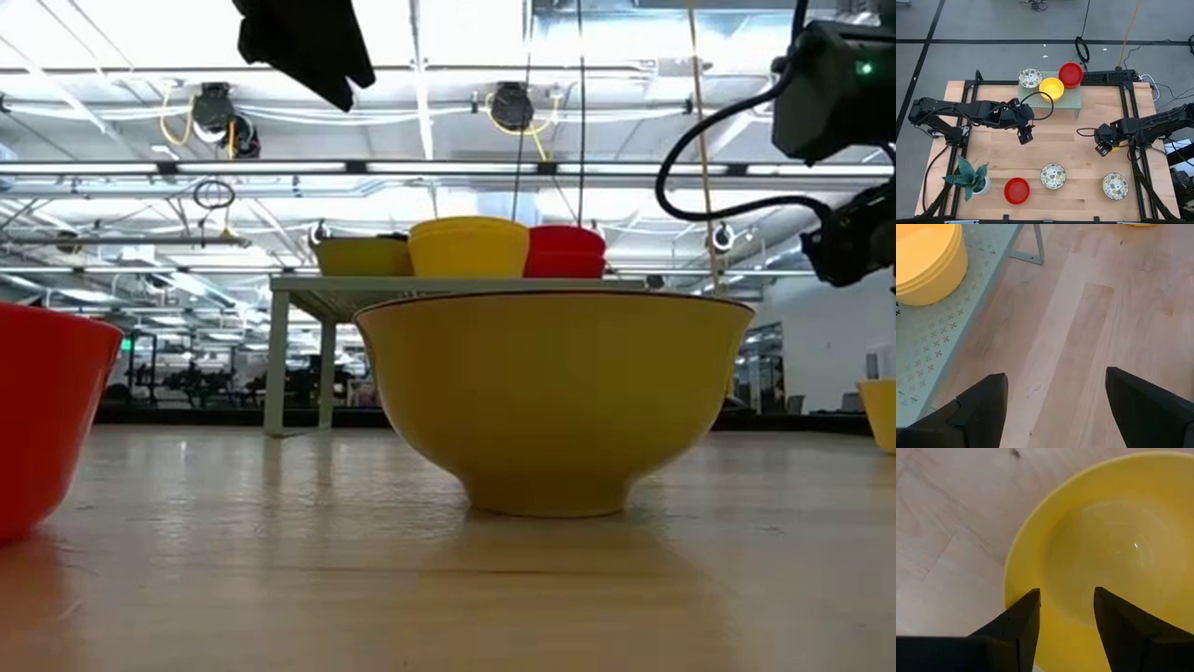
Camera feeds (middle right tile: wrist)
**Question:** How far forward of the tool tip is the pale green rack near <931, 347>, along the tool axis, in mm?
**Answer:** 118 millimetres

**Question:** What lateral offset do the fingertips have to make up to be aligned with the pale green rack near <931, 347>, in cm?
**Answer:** left by 11.3 centimetres

